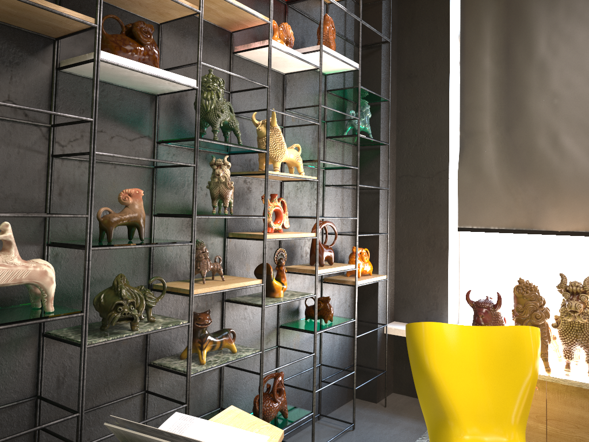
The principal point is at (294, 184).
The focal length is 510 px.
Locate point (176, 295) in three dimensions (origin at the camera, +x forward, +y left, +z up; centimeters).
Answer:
(245, 57, -54)

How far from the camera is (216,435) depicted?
69.9 inches

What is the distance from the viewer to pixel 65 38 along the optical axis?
1994 millimetres

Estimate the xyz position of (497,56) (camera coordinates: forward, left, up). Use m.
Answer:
(3.77, -1.50, 0.95)

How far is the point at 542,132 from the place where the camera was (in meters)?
3.52

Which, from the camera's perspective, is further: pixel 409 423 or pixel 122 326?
pixel 409 423

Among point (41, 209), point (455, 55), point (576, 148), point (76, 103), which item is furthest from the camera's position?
point (455, 55)

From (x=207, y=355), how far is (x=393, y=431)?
1.61 m

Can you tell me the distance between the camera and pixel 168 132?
7.94 feet

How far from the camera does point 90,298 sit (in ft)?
6.79

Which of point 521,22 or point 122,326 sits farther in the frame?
point 521,22

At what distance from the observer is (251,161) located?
292 cm

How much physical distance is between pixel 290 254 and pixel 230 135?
2.99 feet

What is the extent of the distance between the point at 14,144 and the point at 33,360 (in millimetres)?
794

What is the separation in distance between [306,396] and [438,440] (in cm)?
115

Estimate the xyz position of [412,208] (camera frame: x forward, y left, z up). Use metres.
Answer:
(4.05, -0.94, -0.20)

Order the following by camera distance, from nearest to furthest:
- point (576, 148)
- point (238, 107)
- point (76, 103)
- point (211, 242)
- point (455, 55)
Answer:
point (76, 103) → point (211, 242) → point (238, 107) → point (576, 148) → point (455, 55)

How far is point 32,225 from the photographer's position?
1.88m

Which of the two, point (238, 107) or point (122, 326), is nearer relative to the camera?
point (122, 326)

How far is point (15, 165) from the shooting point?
1.83 m

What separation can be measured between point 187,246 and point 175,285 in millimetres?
254

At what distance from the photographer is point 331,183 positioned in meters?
3.66

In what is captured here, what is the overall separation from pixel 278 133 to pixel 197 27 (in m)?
0.68
